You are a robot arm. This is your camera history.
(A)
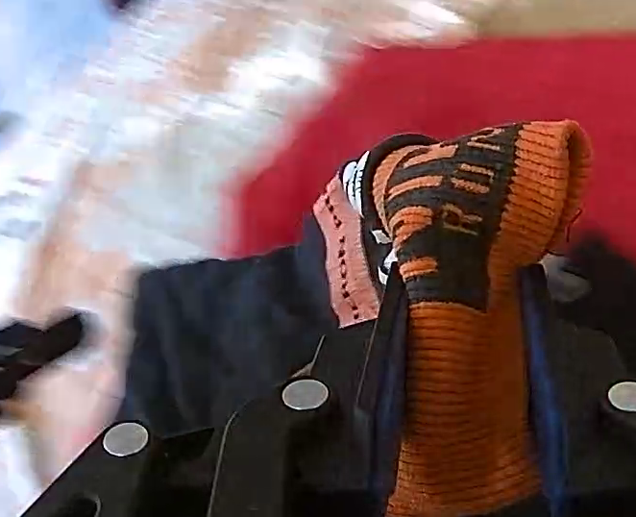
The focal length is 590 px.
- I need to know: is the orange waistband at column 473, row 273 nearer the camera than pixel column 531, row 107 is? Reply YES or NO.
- YES
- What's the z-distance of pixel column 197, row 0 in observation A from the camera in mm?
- 889 mm
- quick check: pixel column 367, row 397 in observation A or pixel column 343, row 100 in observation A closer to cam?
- pixel column 367, row 397 in observation A
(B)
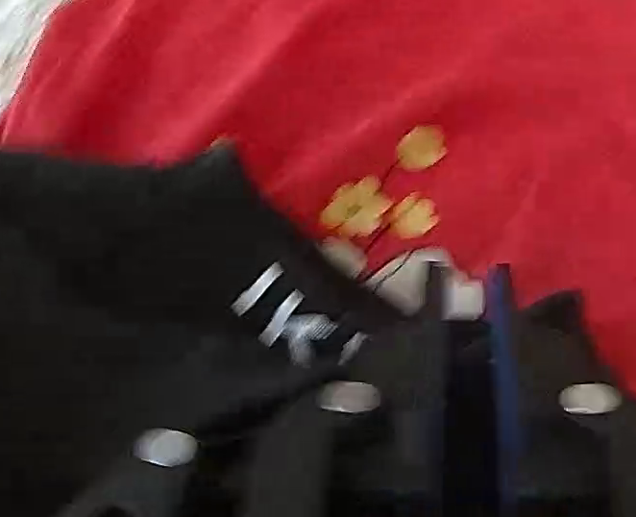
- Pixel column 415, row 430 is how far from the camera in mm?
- 79 mm
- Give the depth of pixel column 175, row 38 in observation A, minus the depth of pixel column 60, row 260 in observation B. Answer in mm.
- 613 mm
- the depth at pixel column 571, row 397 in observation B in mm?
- 78 mm
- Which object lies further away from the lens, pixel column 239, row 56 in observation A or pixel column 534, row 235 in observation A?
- pixel column 239, row 56 in observation A
